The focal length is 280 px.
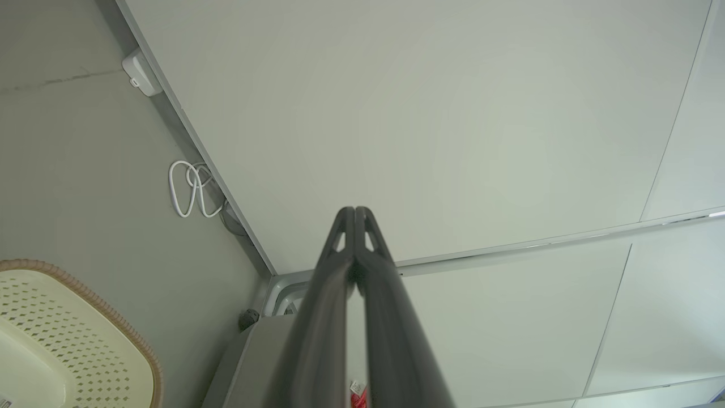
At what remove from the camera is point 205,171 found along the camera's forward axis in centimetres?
81.8

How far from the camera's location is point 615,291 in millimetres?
950

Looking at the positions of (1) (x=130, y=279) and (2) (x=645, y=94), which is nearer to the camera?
(1) (x=130, y=279)

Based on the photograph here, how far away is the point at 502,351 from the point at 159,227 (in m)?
1.346

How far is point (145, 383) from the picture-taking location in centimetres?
38.6

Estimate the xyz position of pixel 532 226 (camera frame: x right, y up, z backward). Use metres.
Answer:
(0.512, -0.096, -0.829)

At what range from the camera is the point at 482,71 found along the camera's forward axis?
2.004 feet

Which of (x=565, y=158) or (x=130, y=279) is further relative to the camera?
(x=565, y=158)

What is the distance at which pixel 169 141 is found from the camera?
70.8 cm

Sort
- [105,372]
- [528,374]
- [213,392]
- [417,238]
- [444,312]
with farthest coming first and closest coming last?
1. [528,374]
2. [444,312]
3. [417,238]
4. [213,392]
5. [105,372]

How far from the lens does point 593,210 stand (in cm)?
78.9

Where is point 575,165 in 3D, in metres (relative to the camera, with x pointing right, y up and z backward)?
(0.561, 0.078, -0.718)

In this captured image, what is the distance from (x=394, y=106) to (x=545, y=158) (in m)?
0.420

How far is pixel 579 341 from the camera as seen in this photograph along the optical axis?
1121mm

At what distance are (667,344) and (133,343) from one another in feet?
6.011

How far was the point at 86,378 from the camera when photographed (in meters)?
0.381

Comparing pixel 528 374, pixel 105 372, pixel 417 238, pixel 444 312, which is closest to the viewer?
pixel 105 372

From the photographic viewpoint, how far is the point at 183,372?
0.611m

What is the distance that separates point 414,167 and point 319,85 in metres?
0.313

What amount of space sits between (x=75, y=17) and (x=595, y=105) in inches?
44.94

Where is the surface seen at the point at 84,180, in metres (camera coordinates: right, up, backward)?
(-0.512, 0.026, -0.487)

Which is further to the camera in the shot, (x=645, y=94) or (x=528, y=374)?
(x=528, y=374)

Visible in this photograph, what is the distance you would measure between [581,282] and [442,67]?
0.883 m
